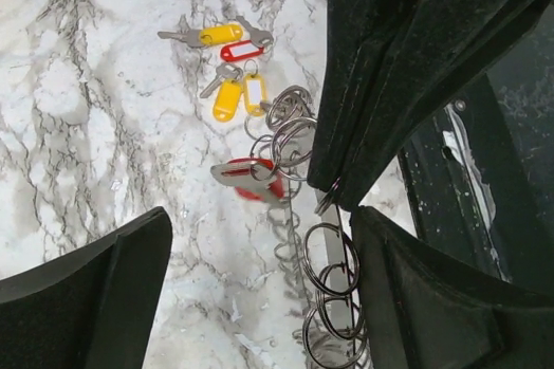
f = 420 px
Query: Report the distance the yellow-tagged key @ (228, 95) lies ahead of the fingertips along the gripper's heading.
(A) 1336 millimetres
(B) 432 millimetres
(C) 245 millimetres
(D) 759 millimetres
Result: (C)
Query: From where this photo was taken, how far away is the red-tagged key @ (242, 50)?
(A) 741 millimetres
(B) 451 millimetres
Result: (B)
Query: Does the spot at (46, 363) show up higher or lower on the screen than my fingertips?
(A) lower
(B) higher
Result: (A)
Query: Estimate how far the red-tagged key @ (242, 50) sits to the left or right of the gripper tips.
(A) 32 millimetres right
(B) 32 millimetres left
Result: (B)
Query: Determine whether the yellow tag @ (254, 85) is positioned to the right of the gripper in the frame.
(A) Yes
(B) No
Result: (B)
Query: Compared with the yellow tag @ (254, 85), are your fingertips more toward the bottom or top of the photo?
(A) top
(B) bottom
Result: (B)
